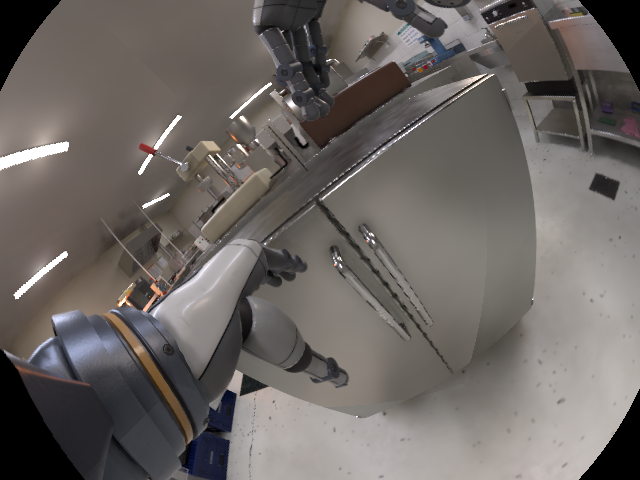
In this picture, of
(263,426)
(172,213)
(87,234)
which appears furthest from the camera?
(172,213)

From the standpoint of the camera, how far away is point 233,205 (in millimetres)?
673

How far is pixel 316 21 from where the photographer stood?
0.121 m

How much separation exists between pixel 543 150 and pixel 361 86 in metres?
1.626

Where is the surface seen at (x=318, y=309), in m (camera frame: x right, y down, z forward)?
(-0.002, 0.111, 0.329)

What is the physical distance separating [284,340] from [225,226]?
2.263 ft

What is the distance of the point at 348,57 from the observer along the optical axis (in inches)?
137.67

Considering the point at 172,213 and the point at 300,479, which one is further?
the point at 172,213

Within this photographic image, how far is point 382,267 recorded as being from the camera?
0.306m

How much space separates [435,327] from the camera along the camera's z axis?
389 mm

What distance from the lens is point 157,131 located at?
208.0 centimetres

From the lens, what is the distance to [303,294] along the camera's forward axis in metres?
0.313

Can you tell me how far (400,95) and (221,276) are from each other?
2.143 ft

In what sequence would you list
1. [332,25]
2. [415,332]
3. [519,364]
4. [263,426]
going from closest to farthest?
1. [415,332]
2. [519,364]
3. [263,426]
4. [332,25]

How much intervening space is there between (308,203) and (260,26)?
0.214 metres

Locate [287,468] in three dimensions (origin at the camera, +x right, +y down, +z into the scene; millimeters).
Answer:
(-164, 1153, 614)

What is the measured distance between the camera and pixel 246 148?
1.339m

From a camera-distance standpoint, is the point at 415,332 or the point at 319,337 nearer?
the point at 319,337

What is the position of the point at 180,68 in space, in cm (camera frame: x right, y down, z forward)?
(-149.8, -184.2, 139.5)

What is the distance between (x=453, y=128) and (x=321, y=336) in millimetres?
399

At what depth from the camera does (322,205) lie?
0.280m

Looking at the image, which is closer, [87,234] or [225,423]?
[225,423]

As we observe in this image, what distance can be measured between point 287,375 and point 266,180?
58.9 centimetres
